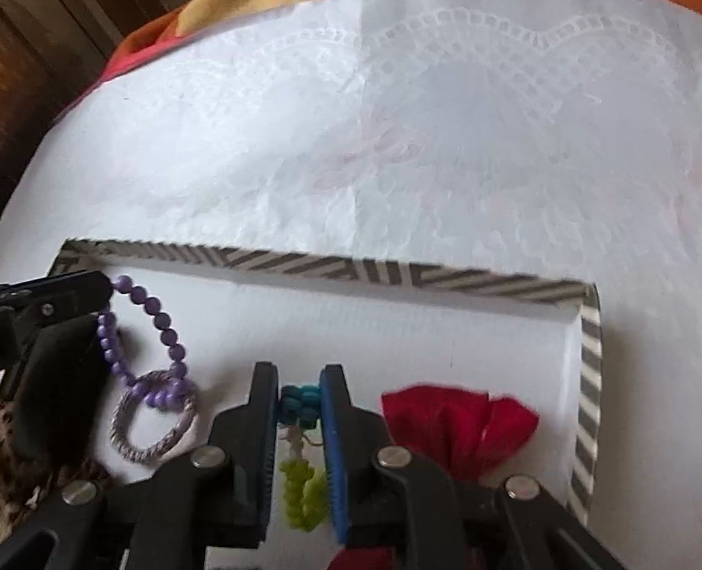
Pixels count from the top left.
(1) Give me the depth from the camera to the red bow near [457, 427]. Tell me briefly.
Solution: Maybe 157 millimeters.
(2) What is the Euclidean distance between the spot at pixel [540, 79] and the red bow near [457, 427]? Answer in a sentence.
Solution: They're about 189 millimeters apart.
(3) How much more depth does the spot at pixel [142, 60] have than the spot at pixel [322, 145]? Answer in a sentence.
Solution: The spot at pixel [142, 60] sits 64 millimeters further back.
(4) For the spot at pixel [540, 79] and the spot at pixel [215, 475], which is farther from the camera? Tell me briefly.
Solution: The spot at pixel [540, 79], by depth.
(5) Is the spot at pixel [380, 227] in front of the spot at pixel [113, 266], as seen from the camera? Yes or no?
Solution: Yes
